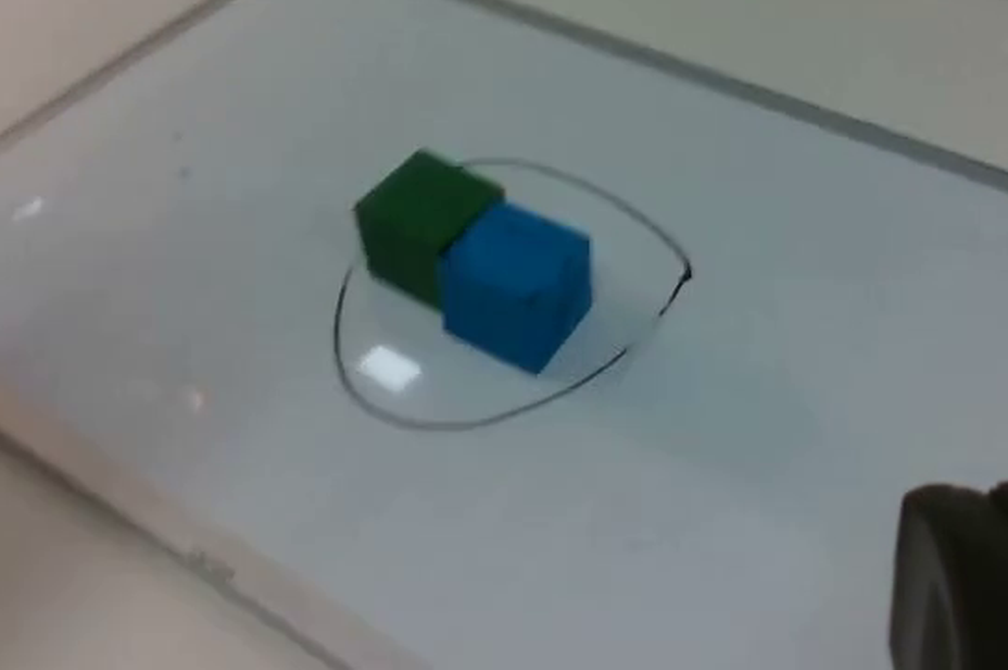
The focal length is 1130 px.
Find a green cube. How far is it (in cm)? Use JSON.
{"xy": [414, 217], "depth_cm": 49.9}
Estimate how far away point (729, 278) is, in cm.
54.2
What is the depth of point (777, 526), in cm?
44.6
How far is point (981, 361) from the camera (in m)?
0.51
